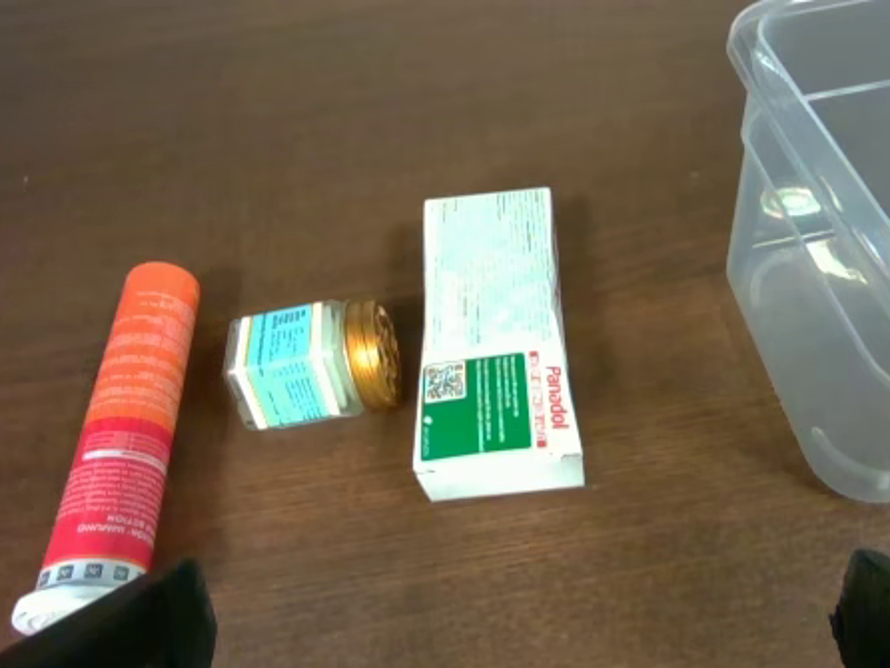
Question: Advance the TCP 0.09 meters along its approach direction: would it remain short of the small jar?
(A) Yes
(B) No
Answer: (A)

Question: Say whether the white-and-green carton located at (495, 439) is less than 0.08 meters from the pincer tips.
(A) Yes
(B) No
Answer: (B)

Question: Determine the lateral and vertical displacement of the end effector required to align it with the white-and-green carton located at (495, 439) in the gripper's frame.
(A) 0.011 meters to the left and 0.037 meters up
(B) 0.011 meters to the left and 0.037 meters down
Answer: (B)

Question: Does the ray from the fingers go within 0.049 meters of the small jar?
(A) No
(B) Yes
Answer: (A)

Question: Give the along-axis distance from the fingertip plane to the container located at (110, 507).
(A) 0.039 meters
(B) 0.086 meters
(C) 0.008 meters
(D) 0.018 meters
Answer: (B)

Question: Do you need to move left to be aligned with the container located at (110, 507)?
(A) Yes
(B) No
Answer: (A)

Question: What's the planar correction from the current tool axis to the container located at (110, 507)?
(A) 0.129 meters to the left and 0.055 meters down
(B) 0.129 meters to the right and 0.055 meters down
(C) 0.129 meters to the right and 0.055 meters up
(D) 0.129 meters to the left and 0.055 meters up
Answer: (A)

